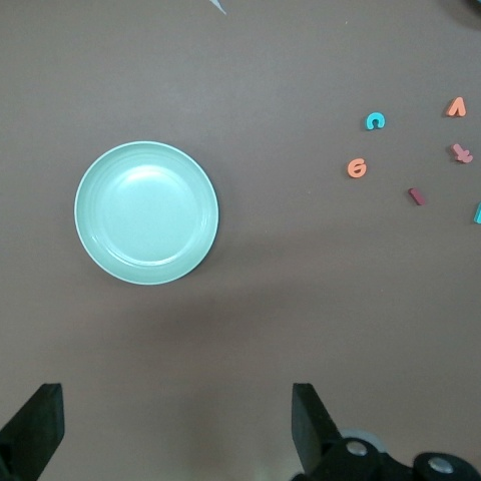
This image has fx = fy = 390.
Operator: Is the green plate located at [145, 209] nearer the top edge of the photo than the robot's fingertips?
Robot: Yes.
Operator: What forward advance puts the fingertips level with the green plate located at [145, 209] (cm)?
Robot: Close to 39.3 centimetres.
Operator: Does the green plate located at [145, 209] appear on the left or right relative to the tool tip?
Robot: Going by the photo, left.
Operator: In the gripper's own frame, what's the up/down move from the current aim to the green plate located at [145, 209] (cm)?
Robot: Looks like 7.7 centimetres up.
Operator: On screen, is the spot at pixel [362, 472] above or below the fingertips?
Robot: In the image, the spot at pixel [362, 472] is below the fingertips.
